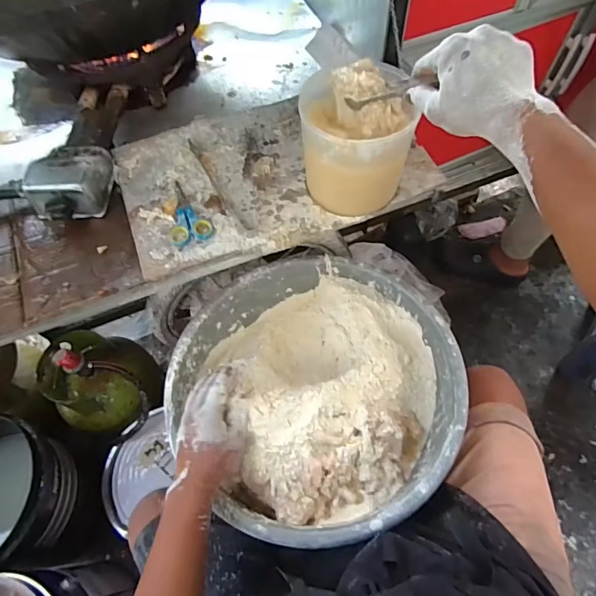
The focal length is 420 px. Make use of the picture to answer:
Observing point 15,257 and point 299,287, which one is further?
point 299,287

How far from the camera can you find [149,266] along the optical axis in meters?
0.60

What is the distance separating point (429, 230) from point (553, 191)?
104.2cm

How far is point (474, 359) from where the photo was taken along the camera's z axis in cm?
123.1

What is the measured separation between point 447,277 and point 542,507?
2.857ft

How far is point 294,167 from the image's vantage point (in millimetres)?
701

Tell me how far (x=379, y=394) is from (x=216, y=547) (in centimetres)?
31.6

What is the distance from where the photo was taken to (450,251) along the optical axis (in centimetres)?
133.5

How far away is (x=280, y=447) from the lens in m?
0.57

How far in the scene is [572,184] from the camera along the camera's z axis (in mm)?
343

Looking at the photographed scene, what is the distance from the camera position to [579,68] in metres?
0.93

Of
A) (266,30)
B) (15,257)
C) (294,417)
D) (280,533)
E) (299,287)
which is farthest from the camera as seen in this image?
(266,30)

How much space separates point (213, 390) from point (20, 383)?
2.642ft

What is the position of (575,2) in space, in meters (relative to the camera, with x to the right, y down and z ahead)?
(0.515, -0.549, 0.789)

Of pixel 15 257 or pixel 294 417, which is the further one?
pixel 15 257

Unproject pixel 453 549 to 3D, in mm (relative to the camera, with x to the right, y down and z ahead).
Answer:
(176, 285, 482)

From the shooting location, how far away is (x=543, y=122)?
1.156ft

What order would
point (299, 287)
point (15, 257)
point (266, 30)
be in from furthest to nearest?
point (266, 30), point (299, 287), point (15, 257)

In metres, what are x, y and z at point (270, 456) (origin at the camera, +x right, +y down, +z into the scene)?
(-0.036, 0.212, 0.569)

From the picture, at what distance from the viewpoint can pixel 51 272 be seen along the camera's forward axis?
0.63 meters

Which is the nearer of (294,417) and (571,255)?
(571,255)

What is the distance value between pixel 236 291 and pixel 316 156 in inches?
10.51

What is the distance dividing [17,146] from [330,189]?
600 mm
